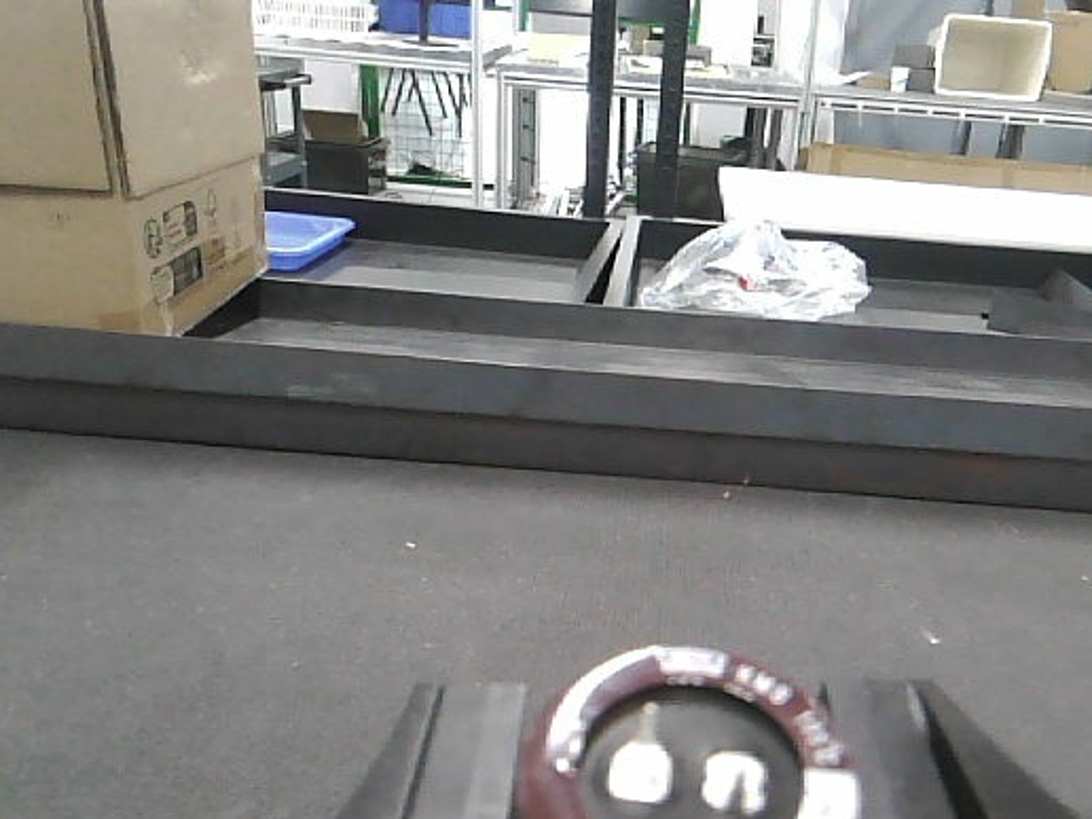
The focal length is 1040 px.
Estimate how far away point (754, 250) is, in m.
1.44
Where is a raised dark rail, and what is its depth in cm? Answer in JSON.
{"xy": [674, 401], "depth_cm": 70.3}
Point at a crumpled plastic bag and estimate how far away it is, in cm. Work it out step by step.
Pixel: (754, 269)
Edges: (668, 262), (867, 277)
Apparent size = √((867 - 668)² + (277 - 262)²) = 200 px
Actual size ≈ 27.8 cm
Distance = focal length × actual size / apparent size = 1040 × 27.8 / 200 = 144.6 cm
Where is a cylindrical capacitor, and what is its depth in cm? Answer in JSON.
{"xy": [690, 788], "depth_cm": 9.2}
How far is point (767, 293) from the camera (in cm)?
138.4
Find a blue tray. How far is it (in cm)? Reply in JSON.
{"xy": [307, 240], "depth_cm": 153.8}
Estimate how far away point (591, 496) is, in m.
0.70
